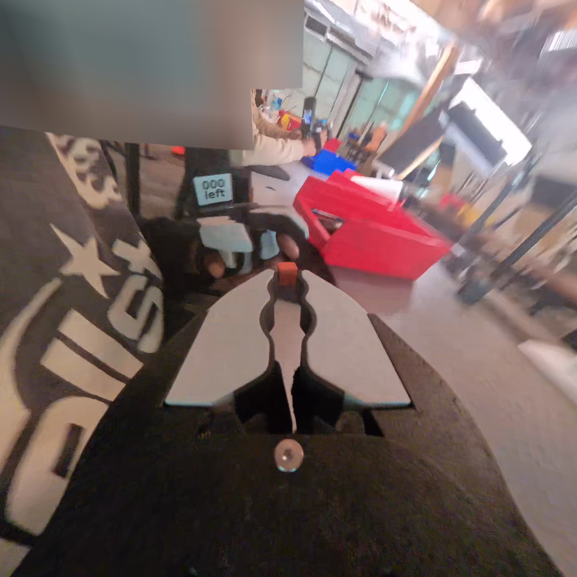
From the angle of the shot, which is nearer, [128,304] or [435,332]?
[128,304]

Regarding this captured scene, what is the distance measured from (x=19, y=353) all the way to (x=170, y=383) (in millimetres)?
134

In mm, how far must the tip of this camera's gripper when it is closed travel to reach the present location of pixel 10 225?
168

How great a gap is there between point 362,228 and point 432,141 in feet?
3.149

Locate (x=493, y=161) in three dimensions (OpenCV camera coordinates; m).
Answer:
(0.601, -0.373, 0.711)

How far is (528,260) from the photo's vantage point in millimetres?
1593

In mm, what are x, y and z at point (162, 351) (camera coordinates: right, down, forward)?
(-41, 20, 78)

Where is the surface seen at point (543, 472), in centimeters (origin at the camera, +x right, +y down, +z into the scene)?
(28.2, 20.3, 26.7)

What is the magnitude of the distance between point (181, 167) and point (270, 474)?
309.6 centimetres

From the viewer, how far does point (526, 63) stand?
12.145 feet

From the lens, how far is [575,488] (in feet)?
0.874

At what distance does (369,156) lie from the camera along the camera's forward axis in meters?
3.710

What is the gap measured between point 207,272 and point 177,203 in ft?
3.604

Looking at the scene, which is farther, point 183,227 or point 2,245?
point 183,227

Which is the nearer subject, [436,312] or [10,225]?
[10,225]

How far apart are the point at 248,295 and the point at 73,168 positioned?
251 millimetres

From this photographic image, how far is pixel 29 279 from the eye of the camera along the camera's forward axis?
14.7 cm

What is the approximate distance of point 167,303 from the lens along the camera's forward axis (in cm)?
25.7

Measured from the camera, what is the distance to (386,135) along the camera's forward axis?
3.552 meters

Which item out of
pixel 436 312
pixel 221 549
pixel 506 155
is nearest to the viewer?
pixel 221 549

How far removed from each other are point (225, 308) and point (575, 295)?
80.49 inches

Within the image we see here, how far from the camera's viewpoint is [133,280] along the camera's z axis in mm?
215

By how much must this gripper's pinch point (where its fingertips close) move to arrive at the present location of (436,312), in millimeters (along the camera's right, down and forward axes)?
(295, 57, 337)

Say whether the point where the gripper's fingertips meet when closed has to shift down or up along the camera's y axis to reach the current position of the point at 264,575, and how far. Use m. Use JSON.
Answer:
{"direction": "down", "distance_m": 0.051}

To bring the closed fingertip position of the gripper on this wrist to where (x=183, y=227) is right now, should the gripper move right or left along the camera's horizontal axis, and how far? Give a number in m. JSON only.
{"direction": "left", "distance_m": 0.093}

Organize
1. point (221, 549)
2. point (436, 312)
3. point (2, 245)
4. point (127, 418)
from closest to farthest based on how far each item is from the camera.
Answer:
point (221, 549)
point (127, 418)
point (2, 245)
point (436, 312)

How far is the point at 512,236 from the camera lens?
6.109 feet
